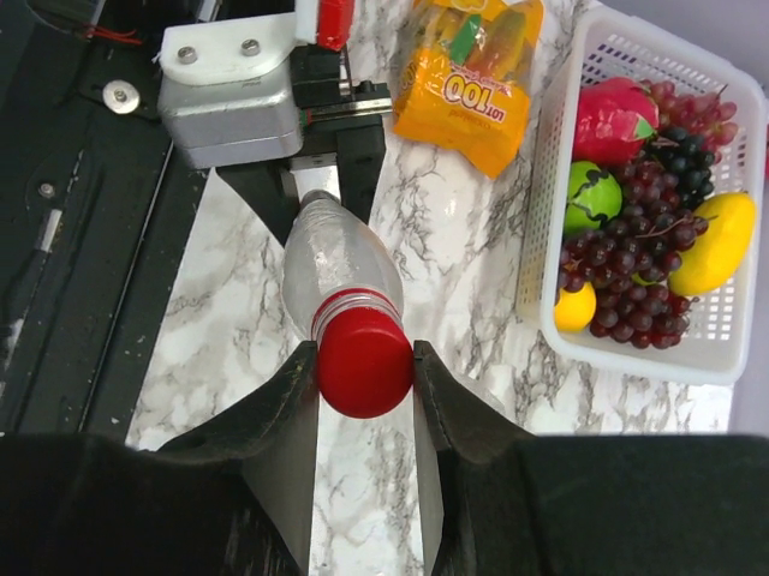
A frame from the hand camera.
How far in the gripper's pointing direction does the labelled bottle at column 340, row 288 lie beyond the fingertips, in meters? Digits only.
0.034

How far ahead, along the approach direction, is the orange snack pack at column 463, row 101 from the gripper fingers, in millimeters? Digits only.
343

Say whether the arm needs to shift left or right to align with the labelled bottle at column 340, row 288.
left

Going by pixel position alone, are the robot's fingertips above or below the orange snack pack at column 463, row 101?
below

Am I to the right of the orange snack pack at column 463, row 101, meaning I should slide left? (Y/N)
N

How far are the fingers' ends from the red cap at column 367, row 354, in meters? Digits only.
0.008

